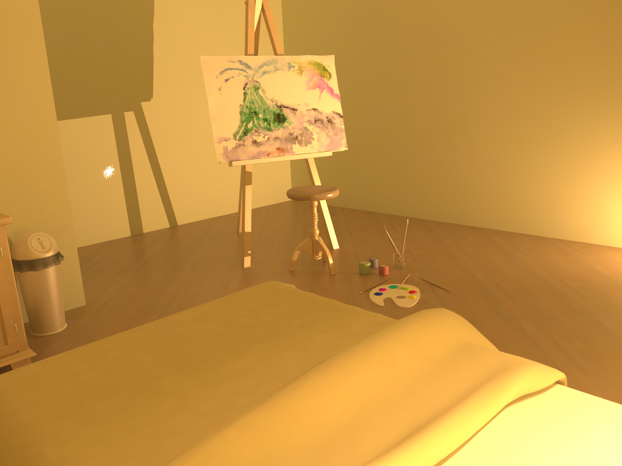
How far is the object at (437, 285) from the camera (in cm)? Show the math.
Edge pixels: (419, 277), (451, 292)
Physical span: about 21.5 cm
Span in pixels = sqrt((451 - 419)^2 + (292 - 277)^2) = 35 px
Focal length: about 540 px
Depth = focal length * physical span / span in pixels = 540 * 21.5 / 35 = 331.7 cm
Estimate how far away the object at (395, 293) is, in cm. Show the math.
Edge pixels: (369, 293), (419, 296)
Physical span: about 29.2 cm
Span in pixels = sqrt((419 - 369)^2 + (296 - 293)^2) = 50 px
Depth = focal length * physical span / span in pixels = 540 * 29.2 / 50 = 315.4 cm
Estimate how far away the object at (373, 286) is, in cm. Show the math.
Edge pixels: (360, 293), (388, 279)
Physical span: about 19.1 cm
Span in pixels = sqrt((388 - 360)^2 + (293 - 279)^2) = 31 px
Depth = focal length * physical span / span in pixels = 540 * 19.1 / 31 = 332.7 cm
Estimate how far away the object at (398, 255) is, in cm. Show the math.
Edge pixels: (394, 246), (396, 267)
Physical span: about 14.6 cm
Span in pixels = sqrt((396 - 394)^2 + (267 - 246)^2) = 21 px
Depth = focal length * physical span / span in pixels = 540 * 14.6 / 21 = 375.4 cm
